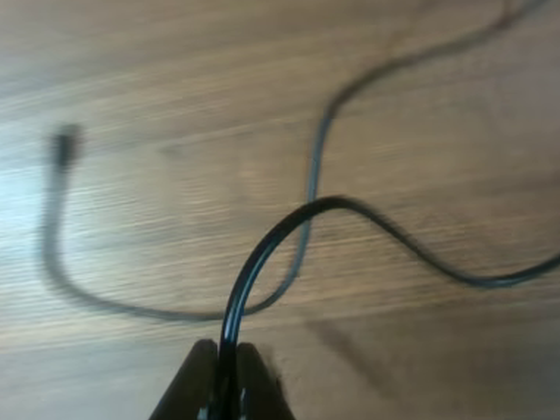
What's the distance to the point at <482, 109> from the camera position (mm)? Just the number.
260
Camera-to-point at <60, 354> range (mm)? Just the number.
252
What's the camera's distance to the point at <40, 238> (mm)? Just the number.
252
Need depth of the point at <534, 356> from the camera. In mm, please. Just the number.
261
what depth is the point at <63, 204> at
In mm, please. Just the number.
252
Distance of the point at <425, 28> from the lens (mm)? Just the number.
259
